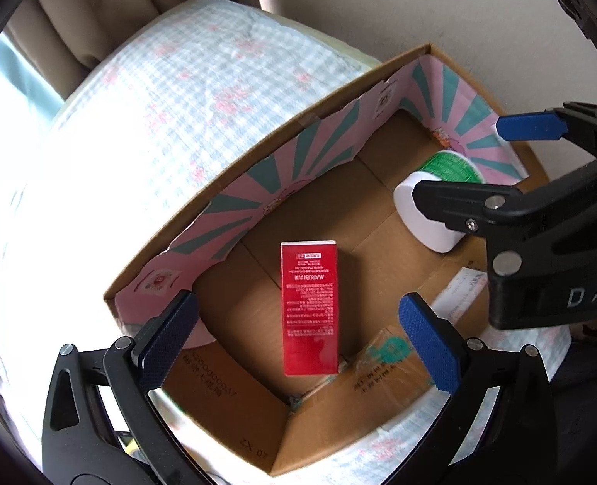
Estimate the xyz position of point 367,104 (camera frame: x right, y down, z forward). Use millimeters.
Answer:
(49, -97, 143)

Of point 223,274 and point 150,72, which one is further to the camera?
point 150,72

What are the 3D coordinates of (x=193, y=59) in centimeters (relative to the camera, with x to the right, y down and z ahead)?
(-15.2, -25.7, 24.0)

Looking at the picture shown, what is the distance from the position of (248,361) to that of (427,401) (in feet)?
0.51

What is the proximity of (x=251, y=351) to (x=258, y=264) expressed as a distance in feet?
0.27

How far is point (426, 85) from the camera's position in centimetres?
16.0

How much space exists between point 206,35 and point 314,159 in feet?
1.02

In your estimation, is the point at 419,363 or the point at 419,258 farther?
the point at 419,258

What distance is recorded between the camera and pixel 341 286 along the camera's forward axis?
20.5 cm

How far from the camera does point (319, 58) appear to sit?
228 mm

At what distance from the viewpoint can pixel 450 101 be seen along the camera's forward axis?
0.15m

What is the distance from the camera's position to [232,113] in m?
0.23

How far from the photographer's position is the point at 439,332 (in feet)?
0.25

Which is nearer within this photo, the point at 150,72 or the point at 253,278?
the point at 253,278

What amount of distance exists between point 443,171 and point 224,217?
160mm

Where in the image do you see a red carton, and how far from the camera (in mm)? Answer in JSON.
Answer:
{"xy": [310, 308], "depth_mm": 165}

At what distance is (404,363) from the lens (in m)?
0.14

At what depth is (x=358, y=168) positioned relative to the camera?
0.694ft
